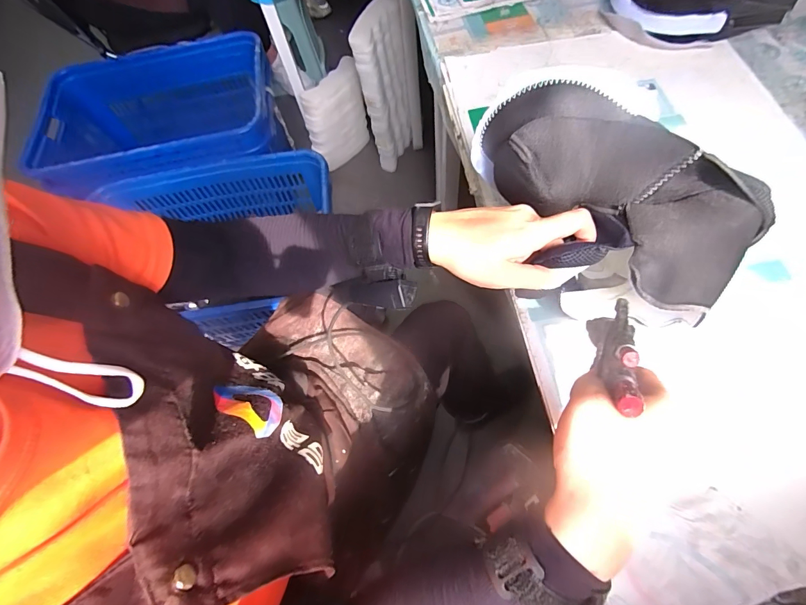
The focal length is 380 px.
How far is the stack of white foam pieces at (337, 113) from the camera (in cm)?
151.1
